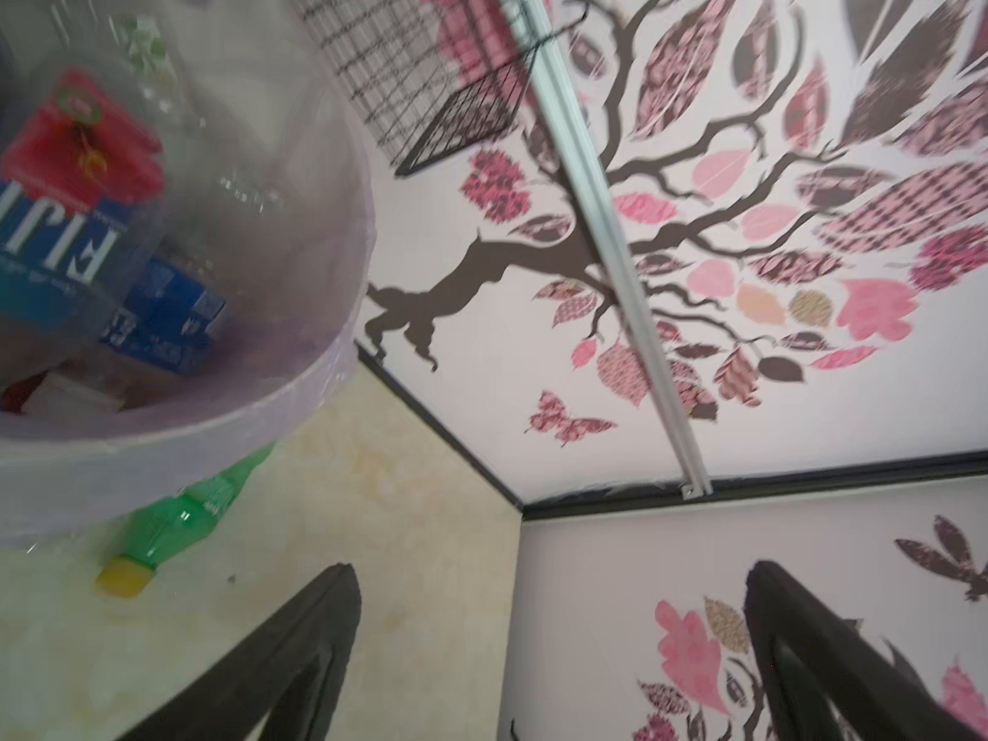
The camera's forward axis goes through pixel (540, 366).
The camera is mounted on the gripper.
- Taking the camera as the origin, where is the blue label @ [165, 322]? Express it as x, y, z in centimetres along x right, y down, z forward.
= (-19.6, -1.4, 21.1)
- Assuming camera axes x right, y down, z forward, what's the position vector of the green plastic bottle with respect to the gripper fingertips, in centimetres?
= (-30.8, 8.0, 24.9)
